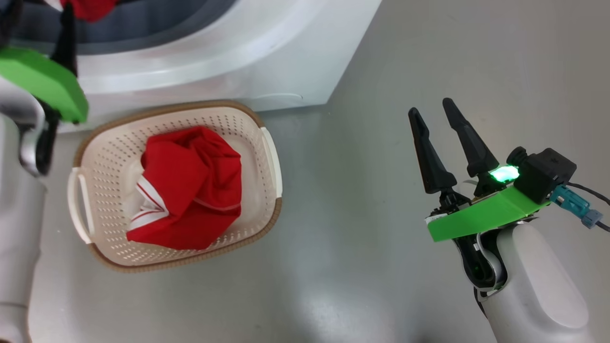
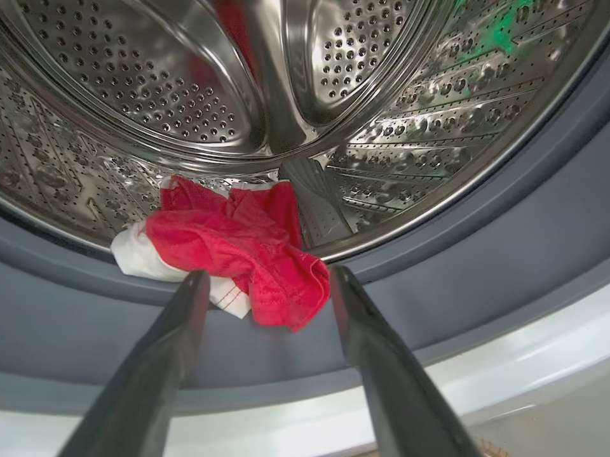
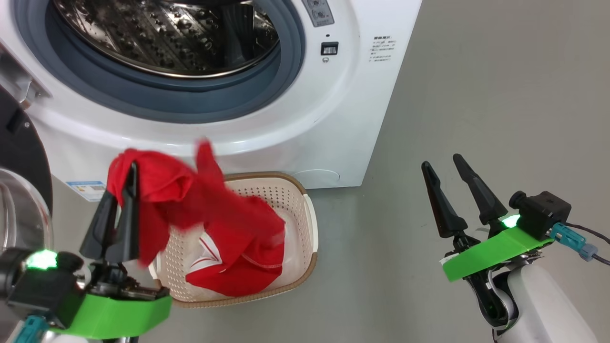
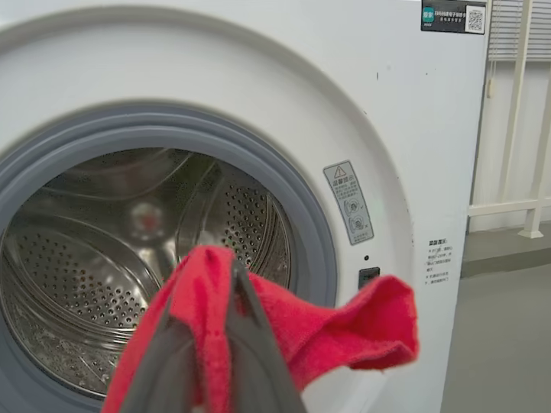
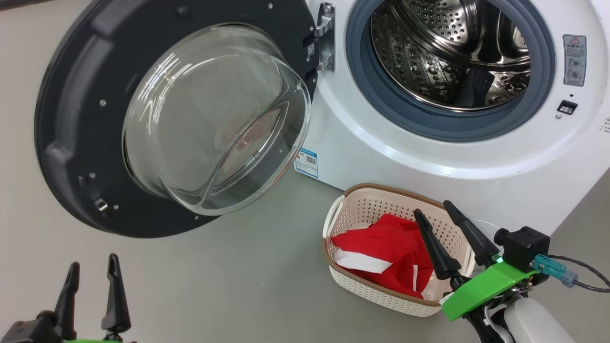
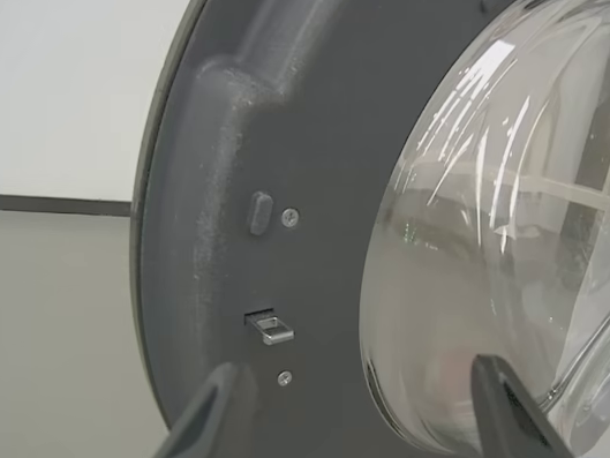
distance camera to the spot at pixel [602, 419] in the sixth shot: 10 inches
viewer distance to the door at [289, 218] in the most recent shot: 8 inches
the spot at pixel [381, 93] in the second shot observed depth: 14 inches
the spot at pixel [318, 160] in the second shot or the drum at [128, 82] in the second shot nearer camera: The drum at [128, 82] in the second shot
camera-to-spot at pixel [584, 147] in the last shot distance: 9 inches
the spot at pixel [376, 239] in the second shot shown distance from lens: 9 inches
